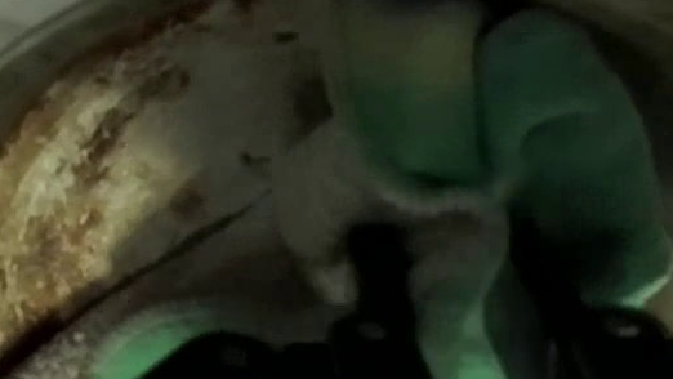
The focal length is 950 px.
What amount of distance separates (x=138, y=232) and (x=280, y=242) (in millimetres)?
26

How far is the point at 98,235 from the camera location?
0.555ft

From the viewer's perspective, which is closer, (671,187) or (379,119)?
(379,119)

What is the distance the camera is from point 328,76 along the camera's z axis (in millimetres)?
152

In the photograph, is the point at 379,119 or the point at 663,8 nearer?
the point at 663,8

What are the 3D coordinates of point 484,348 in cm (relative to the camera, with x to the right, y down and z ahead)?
(2.4, 2.7, 16.0)

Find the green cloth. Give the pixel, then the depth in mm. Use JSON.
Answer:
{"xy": [582, 139], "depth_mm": 148}

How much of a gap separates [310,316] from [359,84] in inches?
1.83

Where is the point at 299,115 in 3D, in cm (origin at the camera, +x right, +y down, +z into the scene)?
(-0.7, -1.3, 16.9)

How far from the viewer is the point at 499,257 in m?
0.152

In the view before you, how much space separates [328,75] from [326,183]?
18 mm

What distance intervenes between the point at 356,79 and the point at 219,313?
52 millimetres

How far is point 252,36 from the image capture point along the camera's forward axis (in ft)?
0.533

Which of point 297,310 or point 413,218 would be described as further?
point 297,310

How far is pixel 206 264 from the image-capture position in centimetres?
17.1

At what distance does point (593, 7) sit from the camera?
5.30 inches

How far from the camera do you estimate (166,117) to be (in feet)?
0.541

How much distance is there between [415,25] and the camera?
143 mm
